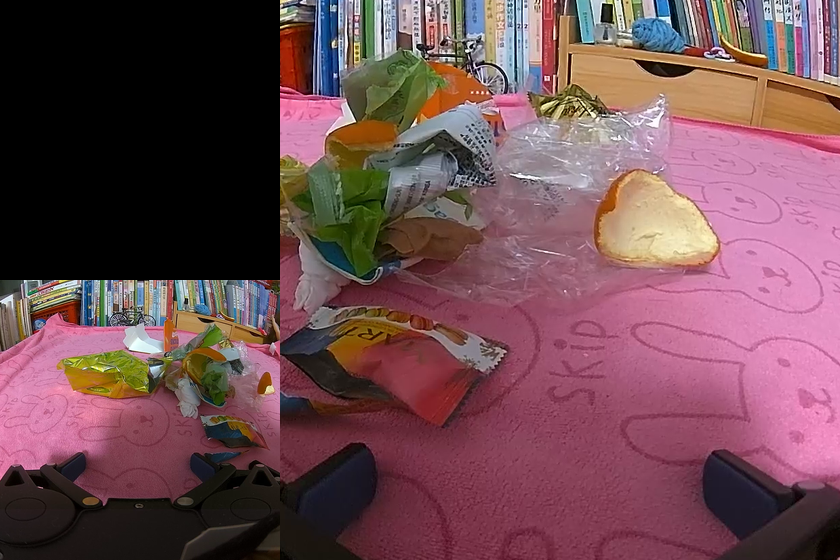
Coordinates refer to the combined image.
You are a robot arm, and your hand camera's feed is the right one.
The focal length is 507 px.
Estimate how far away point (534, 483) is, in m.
0.147
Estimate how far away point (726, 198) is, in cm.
34.5
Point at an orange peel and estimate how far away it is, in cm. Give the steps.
Position in the image: (653, 231)
Edge pixels: (657, 175), (657, 268)
Span in pixels = 268 - 175 = 93 px
Physical span ≈ 4.2 cm
Depth = focal length * physical span / span in pixels = 507 * 4.2 / 93 = 22.9 cm
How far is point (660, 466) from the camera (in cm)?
15.3
